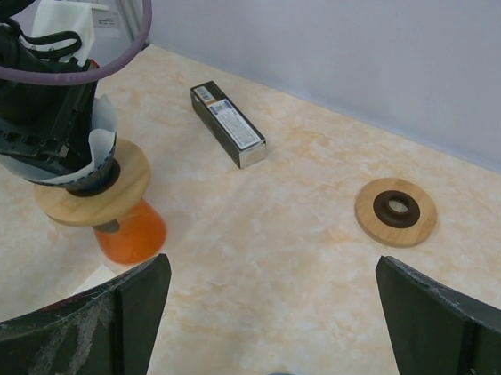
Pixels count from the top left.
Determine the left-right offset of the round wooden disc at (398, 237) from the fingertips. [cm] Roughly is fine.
Looks like 17 cm right.
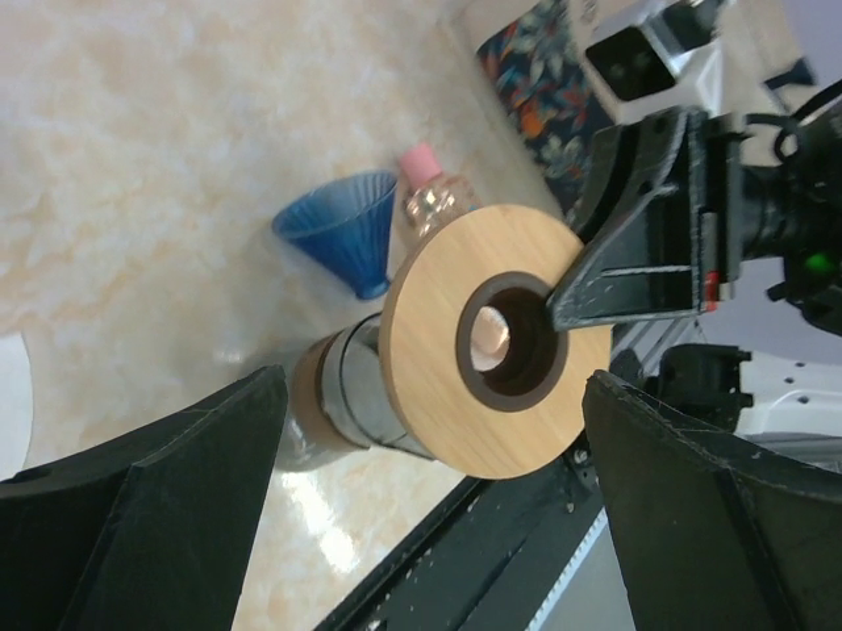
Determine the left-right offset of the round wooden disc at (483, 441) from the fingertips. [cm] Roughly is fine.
Looks like 2 cm right.
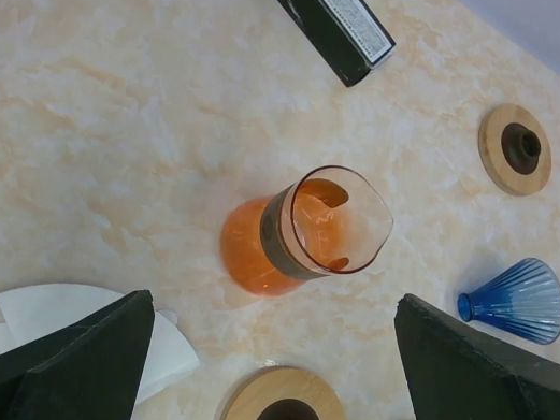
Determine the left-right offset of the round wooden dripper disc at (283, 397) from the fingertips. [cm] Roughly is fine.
Looks like 1 cm right.
